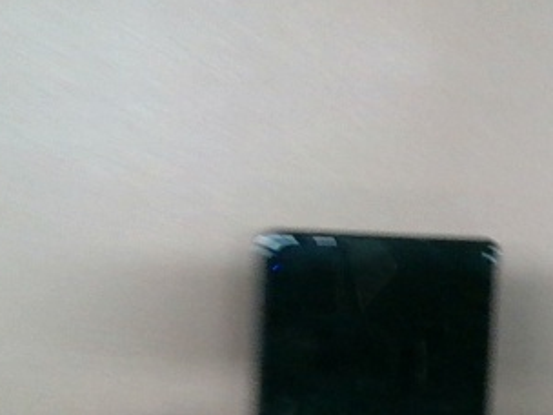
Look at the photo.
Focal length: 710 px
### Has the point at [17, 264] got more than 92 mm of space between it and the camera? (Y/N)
Y

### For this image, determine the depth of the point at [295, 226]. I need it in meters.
0.208

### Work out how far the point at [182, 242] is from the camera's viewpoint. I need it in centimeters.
20.9

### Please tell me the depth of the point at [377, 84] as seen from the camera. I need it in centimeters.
20.6

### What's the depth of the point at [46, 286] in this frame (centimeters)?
21.0

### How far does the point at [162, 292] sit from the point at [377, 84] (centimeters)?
8.7

